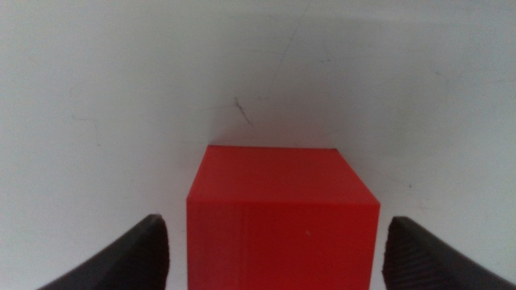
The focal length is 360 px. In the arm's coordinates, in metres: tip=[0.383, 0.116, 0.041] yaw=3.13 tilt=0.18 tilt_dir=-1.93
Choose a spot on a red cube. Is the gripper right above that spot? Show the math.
Red cube: pixel (284, 206)
Spot straight below the gripper: (275, 245)
Gap right in the picture ~ 0.001 m
Gap up in the picture ~ 0.021 m
Picture right, in the arm's axes = (cos(yaw), sin(yaw)) = (cos(3.13), sin(3.13)) = (-1.000, 0.012)
Picture up, in the arm's axes = (-sin(yaw), cos(yaw)) = (-0.012, -1.000)
Move = gap right * picture right + gap up * picture up = 0.001 * (-1.000, 0.012) + 0.021 * (-0.012, -1.000) = (-0.001, -0.021) m
Target = tip + move = (0.383, 0.116) + (-0.001, -0.021) = (0.382, 0.095) m
Distance to move = sqrt((-0.001)**2 + (-0.021)**2) = 0.021 m
Lined up (within 0.02 m)? 0.021 >= 0.02, so no
